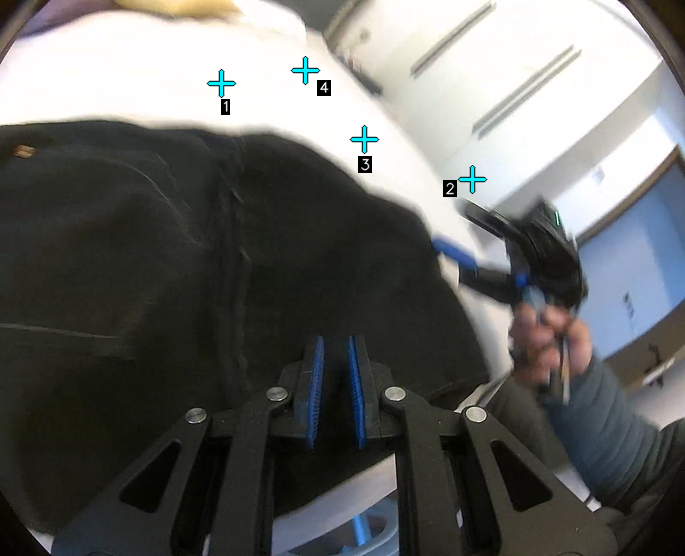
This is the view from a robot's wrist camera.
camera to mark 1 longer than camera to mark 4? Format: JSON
{"value": false}
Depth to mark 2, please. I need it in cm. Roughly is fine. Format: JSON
{"value_cm": 114}
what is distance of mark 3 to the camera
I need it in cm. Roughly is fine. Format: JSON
{"value_cm": 38}
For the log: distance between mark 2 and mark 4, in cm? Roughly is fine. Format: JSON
{"value_cm": 102}
